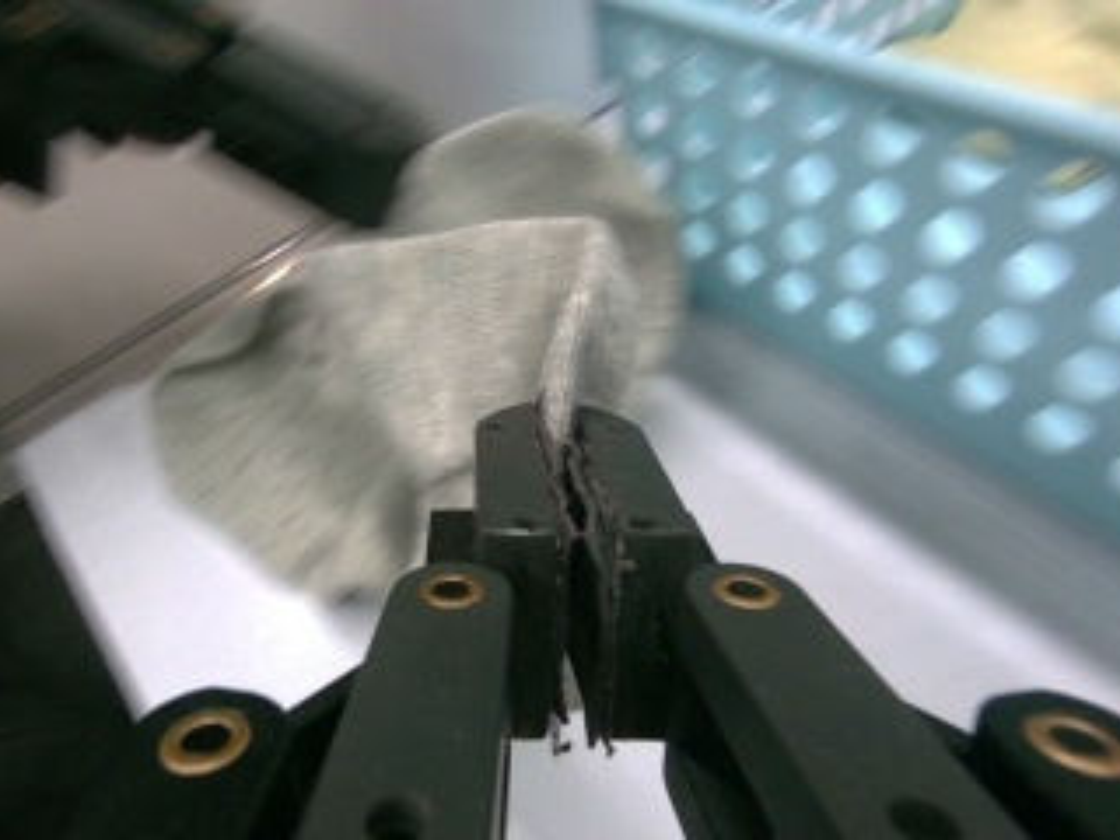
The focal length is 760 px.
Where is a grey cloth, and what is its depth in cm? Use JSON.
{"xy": [467, 316], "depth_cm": 15.4}
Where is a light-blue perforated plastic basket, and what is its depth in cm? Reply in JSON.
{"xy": [957, 236], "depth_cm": 13.6}
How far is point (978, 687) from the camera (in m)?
0.14
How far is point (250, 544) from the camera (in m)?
0.18
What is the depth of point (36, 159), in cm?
13.6
